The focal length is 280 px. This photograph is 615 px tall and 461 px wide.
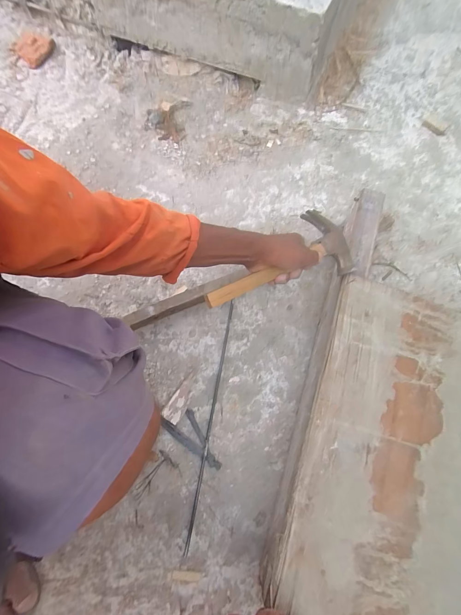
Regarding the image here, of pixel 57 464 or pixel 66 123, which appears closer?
pixel 57 464

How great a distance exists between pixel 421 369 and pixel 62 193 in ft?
1.84

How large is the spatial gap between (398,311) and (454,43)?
0.94 metres

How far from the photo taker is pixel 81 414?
160 mm

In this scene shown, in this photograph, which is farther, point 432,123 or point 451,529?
point 432,123

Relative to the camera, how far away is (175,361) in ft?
1.84

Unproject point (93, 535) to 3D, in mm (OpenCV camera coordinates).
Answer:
(-233, 389, 478)

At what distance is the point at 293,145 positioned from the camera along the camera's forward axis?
0.72 meters

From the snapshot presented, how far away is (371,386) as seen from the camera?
1.493 feet

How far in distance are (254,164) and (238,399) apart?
56.3cm

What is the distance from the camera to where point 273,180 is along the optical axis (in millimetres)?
689

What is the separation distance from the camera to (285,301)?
602 mm

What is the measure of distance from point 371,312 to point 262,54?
65.6cm

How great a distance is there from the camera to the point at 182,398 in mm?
538

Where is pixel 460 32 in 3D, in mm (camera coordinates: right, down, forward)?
(699, -835, 854)

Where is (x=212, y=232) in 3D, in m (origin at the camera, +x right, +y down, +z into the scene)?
(-0.025, -0.105, 0.390)

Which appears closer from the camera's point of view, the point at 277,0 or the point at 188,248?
the point at 188,248

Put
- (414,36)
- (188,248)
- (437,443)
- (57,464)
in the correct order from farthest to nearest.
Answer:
(414,36) > (437,443) > (188,248) > (57,464)

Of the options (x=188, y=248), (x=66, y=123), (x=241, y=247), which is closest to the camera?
(x=188, y=248)

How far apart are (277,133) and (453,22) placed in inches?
28.63

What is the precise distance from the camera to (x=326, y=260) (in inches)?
24.26

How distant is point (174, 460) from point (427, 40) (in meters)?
1.34

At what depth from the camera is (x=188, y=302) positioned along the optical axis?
0.56m
